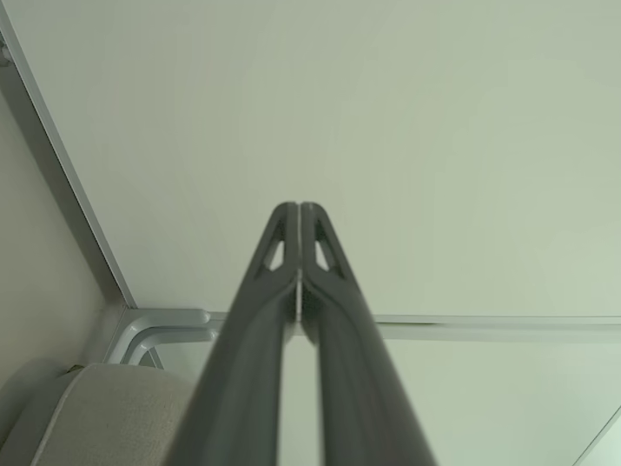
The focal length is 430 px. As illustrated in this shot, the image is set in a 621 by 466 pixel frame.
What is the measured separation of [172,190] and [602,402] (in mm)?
1071

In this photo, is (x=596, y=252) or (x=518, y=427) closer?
(x=596, y=252)

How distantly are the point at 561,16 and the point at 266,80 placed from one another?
0.371 m

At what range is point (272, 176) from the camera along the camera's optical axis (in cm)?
67.7

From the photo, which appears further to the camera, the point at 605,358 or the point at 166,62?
the point at 605,358

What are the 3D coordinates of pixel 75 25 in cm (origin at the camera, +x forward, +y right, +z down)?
(52.4, -31.6, -27.9)

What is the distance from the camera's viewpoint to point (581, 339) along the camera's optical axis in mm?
883

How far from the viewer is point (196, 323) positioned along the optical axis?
92.7cm

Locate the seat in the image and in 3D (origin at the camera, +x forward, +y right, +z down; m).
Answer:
(94, 431), at (0.595, -0.303, 0.279)

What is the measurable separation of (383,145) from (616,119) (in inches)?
12.25

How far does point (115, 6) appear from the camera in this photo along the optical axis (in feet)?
1.659

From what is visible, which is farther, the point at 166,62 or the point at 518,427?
the point at 518,427

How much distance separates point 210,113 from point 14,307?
454 millimetres

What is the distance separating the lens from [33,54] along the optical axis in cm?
55.3

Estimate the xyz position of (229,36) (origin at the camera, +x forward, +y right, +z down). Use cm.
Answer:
(52.7, -10.5, -25.9)

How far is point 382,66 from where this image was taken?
0.544 m

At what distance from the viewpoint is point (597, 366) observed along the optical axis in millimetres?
939

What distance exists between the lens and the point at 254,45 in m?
0.535
